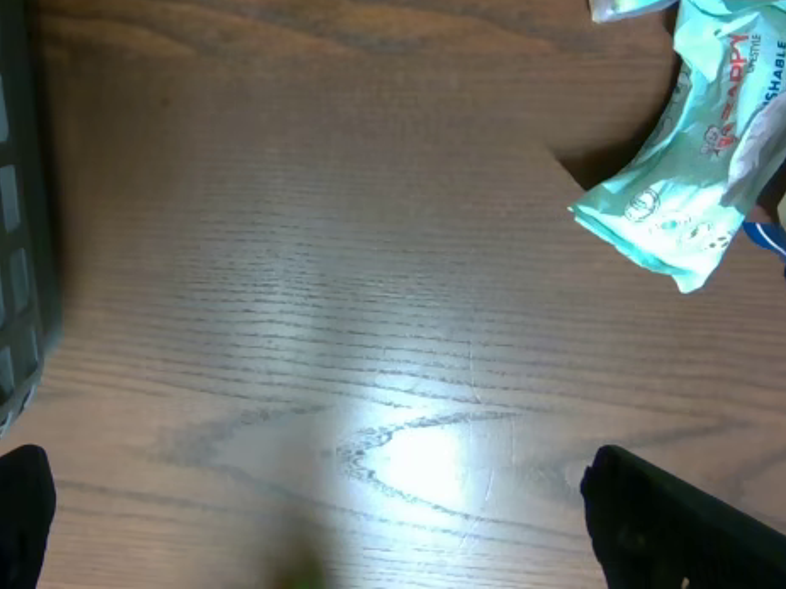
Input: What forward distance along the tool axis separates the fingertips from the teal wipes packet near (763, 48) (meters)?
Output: 0.144 m
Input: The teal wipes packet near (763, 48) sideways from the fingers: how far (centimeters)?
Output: 16.3 cm to the right
